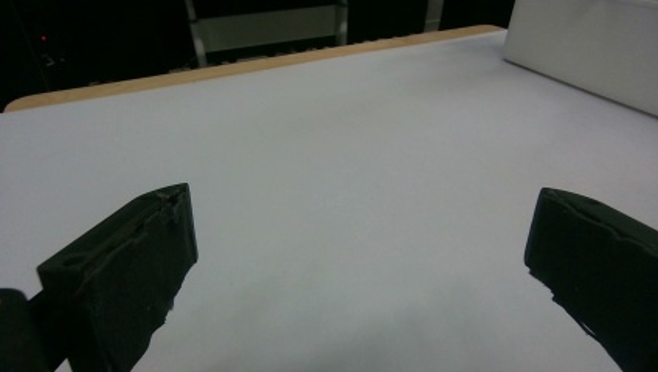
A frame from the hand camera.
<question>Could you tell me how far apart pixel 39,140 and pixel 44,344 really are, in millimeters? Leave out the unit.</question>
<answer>317</answer>
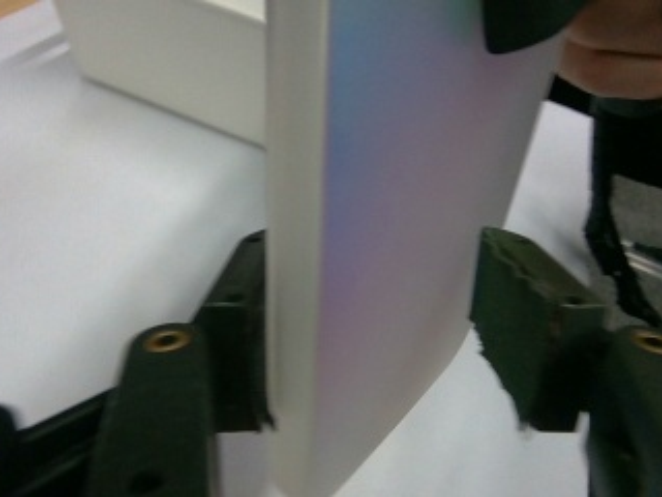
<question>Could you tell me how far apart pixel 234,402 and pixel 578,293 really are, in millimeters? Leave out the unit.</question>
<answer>63</answer>
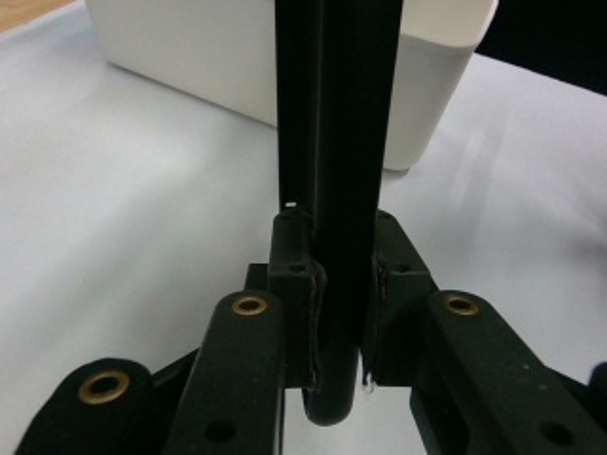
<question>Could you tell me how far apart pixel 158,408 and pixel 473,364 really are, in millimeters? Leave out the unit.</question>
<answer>46</answer>
